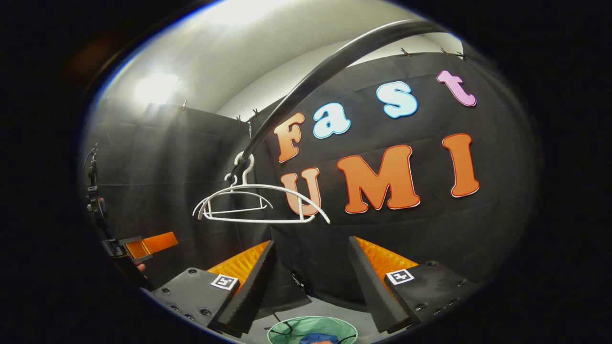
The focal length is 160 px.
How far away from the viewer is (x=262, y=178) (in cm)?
116.4

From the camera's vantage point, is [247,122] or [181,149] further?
[247,122]

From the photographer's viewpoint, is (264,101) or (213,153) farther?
(264,101)

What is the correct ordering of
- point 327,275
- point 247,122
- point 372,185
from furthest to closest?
point 247,122 → point 327,275 → point 372,185

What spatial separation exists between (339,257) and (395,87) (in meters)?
1.147

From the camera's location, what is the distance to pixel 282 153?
105.1cm

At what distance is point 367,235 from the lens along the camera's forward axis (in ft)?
2.169

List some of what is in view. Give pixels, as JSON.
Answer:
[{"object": "orange slab", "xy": [153, 243]}, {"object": "square coded tag", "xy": [401, 275]}]

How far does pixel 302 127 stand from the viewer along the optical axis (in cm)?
96.0

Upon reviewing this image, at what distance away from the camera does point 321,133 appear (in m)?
0.865

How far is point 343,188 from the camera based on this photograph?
75.6 cm

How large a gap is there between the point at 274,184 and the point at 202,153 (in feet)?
1.984

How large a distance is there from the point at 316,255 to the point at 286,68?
2349 millimetres

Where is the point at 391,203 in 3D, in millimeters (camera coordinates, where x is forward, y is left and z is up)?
(597, -377, -144)

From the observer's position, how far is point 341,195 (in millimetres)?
761

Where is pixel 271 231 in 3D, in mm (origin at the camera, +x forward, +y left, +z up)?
(1167, 306, -527)

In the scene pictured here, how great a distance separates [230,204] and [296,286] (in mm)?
1043

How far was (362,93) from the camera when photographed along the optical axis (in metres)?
0.710
